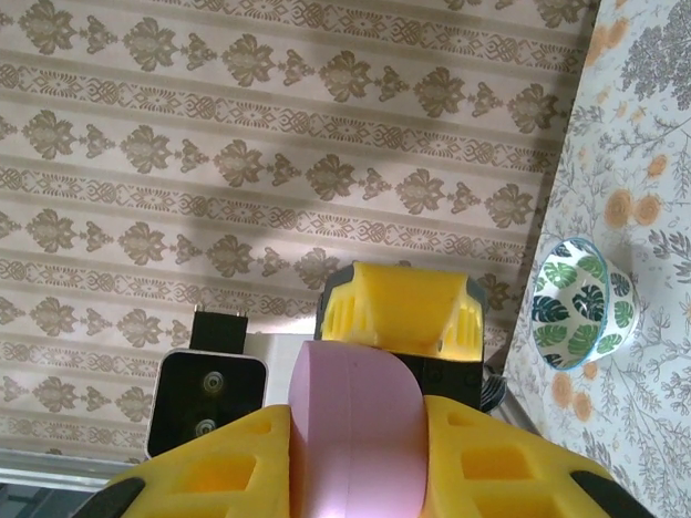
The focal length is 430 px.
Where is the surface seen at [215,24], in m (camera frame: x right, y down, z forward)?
(-0.177, -0.319, 0.588)

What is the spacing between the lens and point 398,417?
0.080 metres

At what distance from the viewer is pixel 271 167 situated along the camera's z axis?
2.088 feet

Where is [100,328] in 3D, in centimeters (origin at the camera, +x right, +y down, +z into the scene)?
(-39.7, 11.2, 69.9)

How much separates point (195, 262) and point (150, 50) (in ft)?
1.006

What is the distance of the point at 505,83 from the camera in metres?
0.608

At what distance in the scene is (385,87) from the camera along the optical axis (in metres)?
0.609

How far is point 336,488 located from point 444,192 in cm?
60.9

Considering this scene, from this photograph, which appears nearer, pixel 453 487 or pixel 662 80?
pixel 453 487

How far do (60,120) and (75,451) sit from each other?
560mm

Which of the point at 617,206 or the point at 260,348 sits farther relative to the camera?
the point at 617,206

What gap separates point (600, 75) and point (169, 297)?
0.661 metres

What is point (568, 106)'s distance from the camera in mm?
615

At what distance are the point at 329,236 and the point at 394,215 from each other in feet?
0.342

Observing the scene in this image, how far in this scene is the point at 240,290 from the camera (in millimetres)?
683

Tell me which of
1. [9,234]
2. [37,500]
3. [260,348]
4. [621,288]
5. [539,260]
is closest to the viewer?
[260,348]

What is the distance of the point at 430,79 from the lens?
0.606 metres

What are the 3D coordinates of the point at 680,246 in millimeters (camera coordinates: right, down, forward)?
(268, -10, 340)

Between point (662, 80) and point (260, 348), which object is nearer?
point (260, 348)

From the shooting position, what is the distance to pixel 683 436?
313 millimetres

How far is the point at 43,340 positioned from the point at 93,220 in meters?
0.227

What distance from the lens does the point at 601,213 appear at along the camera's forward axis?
44.9 cm

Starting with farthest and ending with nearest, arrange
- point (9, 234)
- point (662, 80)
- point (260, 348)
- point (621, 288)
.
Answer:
point (9, 234), point (662, 80), point (621, 288), point (260, 348)
